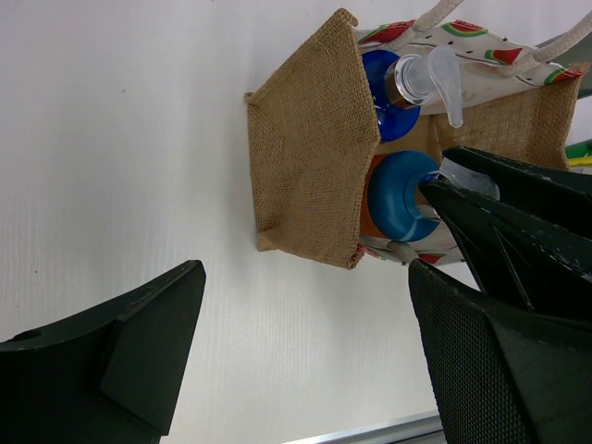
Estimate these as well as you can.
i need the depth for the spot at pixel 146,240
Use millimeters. Roughly 287 mm.
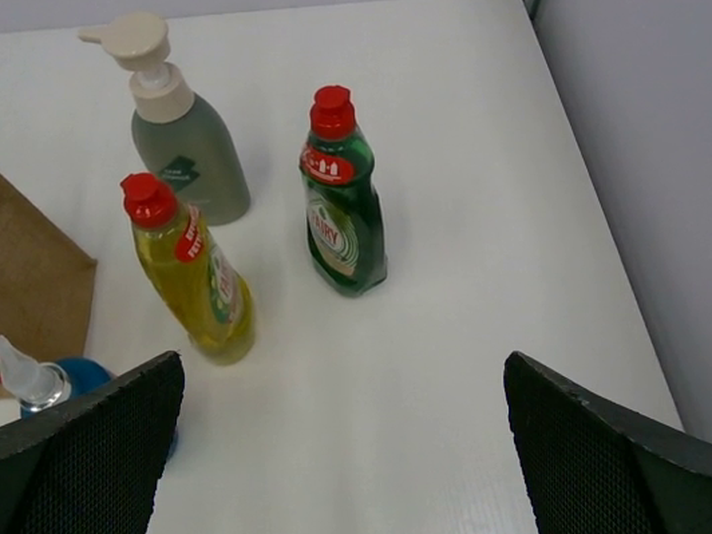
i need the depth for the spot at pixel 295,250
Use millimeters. Roughly 526 mm.
